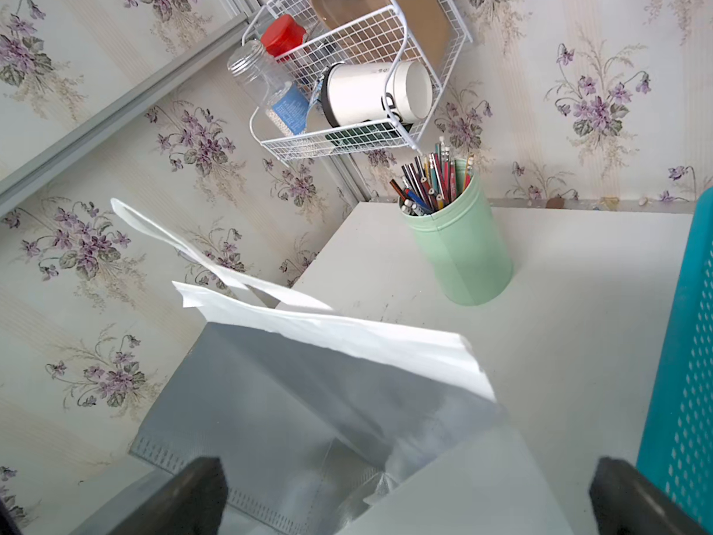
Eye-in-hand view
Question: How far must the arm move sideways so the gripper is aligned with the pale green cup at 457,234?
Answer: Probably 2.5 in right.

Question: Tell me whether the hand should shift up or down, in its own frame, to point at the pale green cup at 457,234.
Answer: You'd move down.

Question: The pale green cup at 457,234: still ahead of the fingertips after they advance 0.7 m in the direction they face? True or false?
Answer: False.

